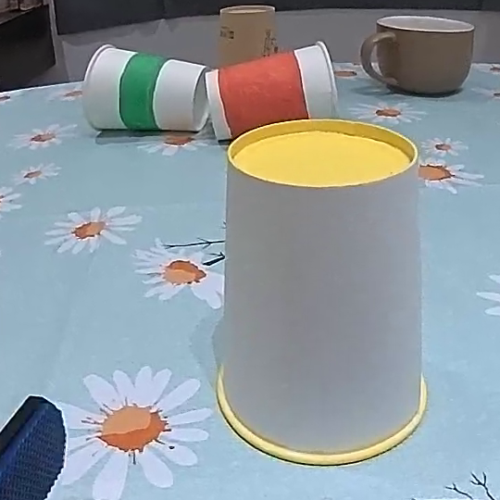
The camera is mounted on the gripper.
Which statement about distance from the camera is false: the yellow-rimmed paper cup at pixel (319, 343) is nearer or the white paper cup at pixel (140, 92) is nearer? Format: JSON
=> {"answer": "the white paper cup is nearer"}
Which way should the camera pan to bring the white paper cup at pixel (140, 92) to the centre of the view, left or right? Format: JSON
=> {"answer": "left"}
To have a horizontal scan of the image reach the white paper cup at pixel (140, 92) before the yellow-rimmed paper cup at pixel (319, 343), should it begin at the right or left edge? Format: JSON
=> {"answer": "left"}
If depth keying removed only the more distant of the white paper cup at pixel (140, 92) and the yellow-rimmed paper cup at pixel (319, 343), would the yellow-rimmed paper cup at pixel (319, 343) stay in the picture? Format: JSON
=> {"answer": "yes"}
